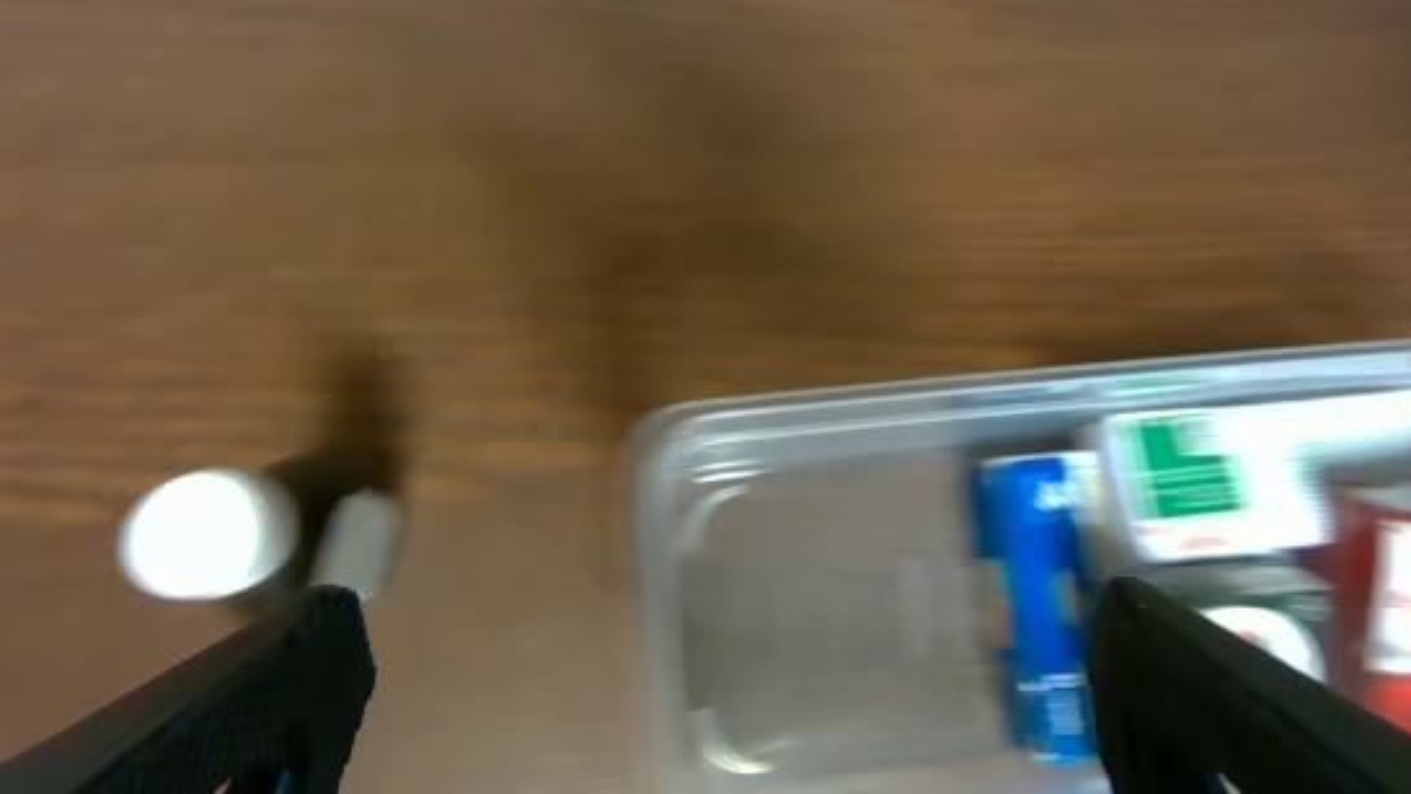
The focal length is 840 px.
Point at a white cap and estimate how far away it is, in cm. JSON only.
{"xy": [213, 531], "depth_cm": 20.0}
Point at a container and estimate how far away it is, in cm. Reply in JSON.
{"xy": [815, 663], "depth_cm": 30.7}
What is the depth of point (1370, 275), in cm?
37.1
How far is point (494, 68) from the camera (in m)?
0.37
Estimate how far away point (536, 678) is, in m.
0.30
